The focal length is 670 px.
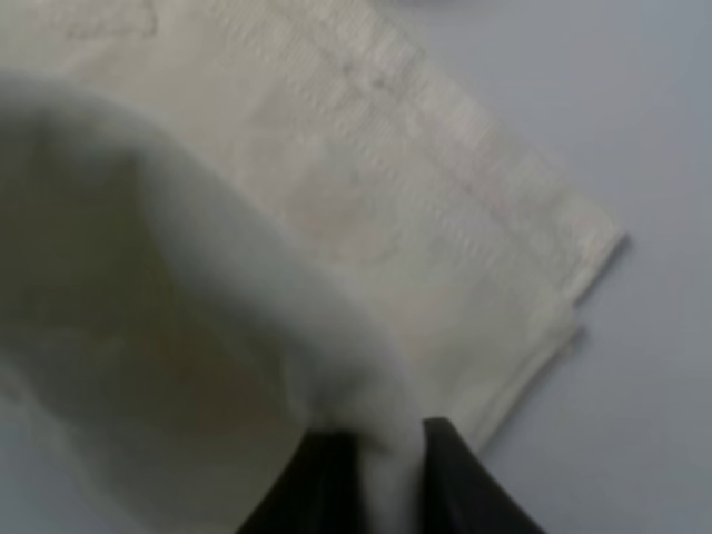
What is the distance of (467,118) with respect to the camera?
0.199 metres

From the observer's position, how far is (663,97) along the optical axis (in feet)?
0.692

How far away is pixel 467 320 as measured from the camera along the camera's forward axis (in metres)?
0.191

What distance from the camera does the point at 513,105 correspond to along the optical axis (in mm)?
202

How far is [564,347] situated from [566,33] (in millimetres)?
96

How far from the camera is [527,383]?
192 mm

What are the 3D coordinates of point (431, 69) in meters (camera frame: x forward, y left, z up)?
(0.199, -0.023, 0.060)

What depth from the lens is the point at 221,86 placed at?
0.189 metres

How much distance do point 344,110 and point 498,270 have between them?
0.211 feet

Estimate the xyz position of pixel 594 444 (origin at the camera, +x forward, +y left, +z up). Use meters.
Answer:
(0.193, -0.069, -0.049)

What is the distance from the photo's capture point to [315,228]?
187 mm

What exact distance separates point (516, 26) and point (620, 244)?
2.88 inches

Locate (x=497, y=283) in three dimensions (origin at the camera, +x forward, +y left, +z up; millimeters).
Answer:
(194, -42, -3)

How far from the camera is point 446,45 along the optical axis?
201 mm

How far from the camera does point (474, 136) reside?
19.9 cm

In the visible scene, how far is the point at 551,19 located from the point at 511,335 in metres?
0.098

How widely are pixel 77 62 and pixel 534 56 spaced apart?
13.2 centimetres
